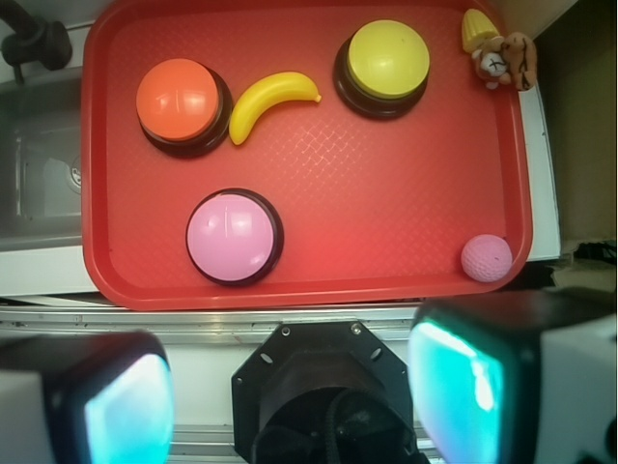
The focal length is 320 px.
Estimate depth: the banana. 27.2 cm
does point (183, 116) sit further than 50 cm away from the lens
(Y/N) N
